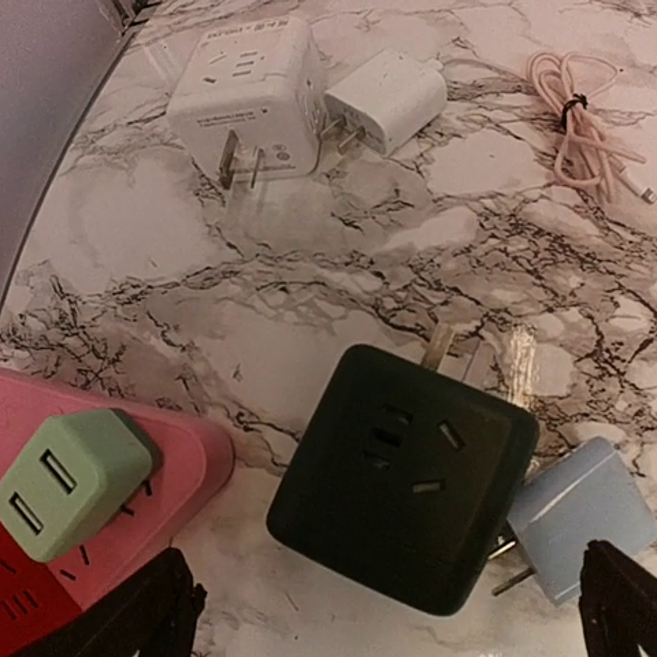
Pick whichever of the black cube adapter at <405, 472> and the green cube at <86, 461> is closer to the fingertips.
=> the black cube adapter
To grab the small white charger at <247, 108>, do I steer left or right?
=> left
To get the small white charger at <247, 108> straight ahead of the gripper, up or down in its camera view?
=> up
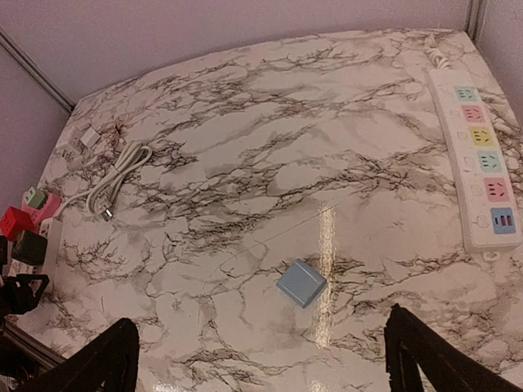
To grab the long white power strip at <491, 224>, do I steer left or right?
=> right
